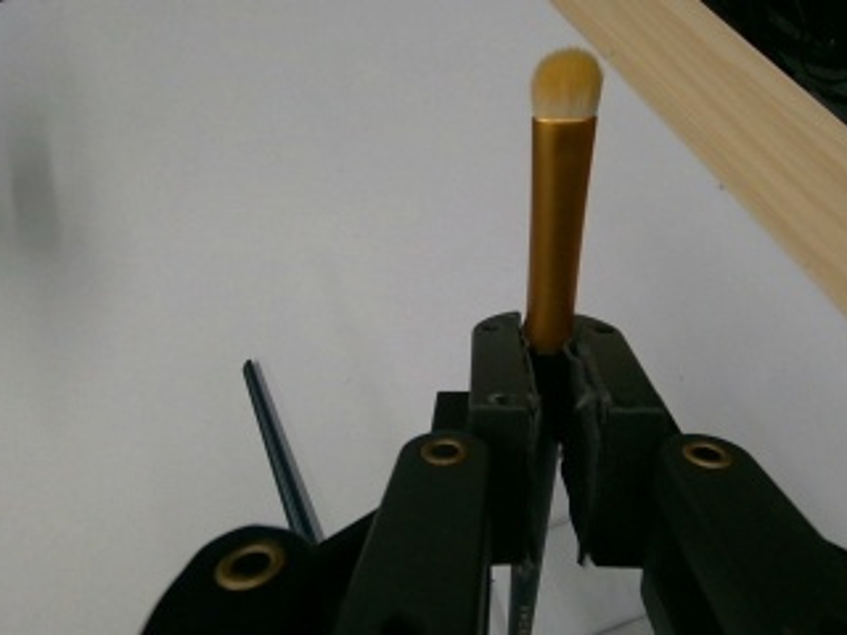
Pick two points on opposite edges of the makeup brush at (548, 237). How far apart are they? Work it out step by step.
Real size ≈ 4.9 cm
Edge pixels: (535, 350), (571, 48)
Size in pixels = √((571 - 535)² + (350 - 48)²) = 304 px
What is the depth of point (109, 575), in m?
0.227
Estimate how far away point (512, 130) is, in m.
0.313
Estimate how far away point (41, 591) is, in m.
0.227
